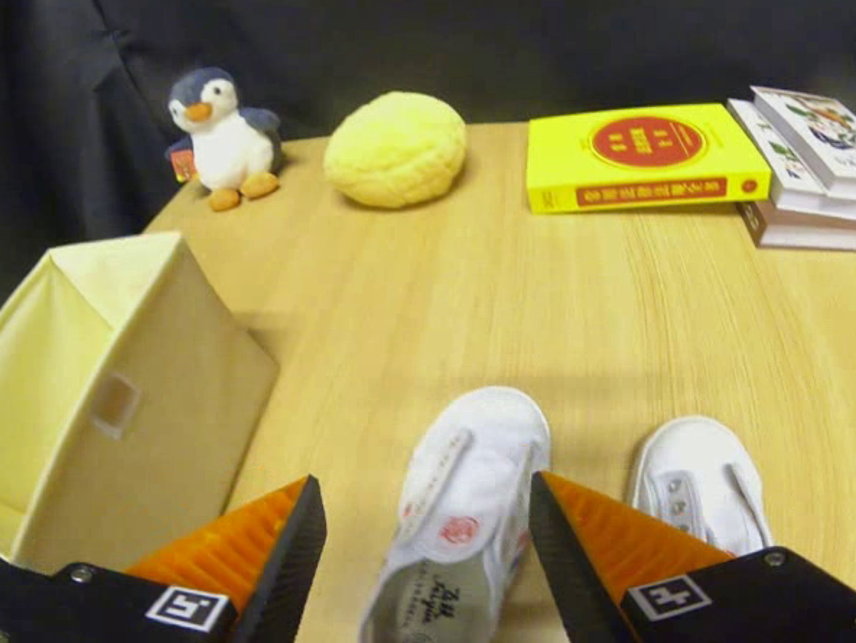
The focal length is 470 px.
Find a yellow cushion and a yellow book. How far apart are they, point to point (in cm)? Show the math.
Yellow cushion: pixel (399, 137), depth ≈ 47.5 cm
Yellow book: pixel (643, 155), depth ≈ 44.8 cm
Offset across the image ≈ 26.1 cm
Depth offset = 47.5 - 44.8 = 2.7 cm
Straight-line distance = sqrt(offset across the image^2 + depth offset^2) = sqrt(26.1^2 + 2.7^2) = 26.2 cm
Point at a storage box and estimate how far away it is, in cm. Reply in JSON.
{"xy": [78, 455], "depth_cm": 19.2}
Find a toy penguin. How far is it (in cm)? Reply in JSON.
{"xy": [233, 130], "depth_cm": 57.9}
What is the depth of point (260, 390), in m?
0.380
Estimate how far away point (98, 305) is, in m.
0.389
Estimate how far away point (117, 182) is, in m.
0.880
